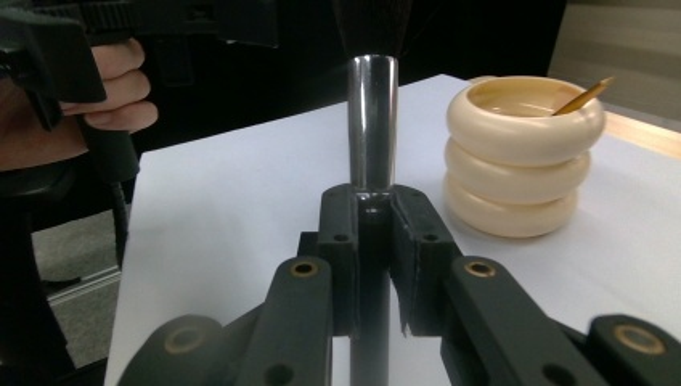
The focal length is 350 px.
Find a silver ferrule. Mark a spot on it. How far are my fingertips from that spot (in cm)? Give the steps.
Where the fingertips would meet: at (367, 212), depth ≈ 11.2 cm
Silver ferrule: at (371, 95), depth ≈ 8.0 cm
Forward = object depth - fingertip depth = 8.0 - 11.2 = -3.2 cm
Right of the fingertips ≈ -0.2 cm
Down from the fingertips ≈ -2.9 cm
Distance = √(forward² + right² + down²) = √((-3.2)² + (-0.2)² + (-2.9)²) = 4.3 cm
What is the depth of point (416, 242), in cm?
7.1
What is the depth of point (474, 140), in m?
0.236
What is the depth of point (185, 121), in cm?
79.0
